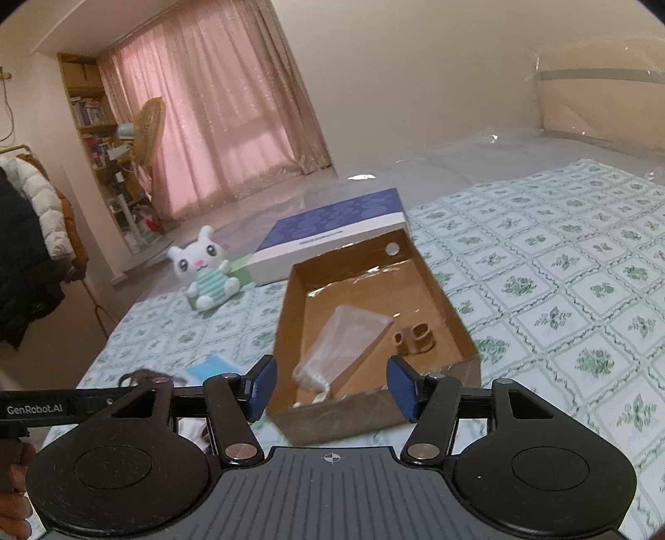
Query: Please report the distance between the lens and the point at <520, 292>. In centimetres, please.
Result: The camera is 38.2 cm from the point at <520, 292>.
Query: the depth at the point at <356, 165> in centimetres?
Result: Depth: 138.9 cm.
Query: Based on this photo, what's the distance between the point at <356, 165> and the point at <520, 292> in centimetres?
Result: Just about 117.3 cm.
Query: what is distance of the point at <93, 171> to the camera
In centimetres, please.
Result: Depth: 148.6 cm.
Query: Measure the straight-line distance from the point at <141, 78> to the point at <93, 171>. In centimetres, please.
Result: They're about 84.8 cm apart.
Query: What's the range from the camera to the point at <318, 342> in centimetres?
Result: The camera is 41.0 cm from the point at <318, 342>.
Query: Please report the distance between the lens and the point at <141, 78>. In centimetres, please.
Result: It's roughly 163.1 cm from the lens.
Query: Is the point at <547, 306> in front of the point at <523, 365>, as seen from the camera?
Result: No
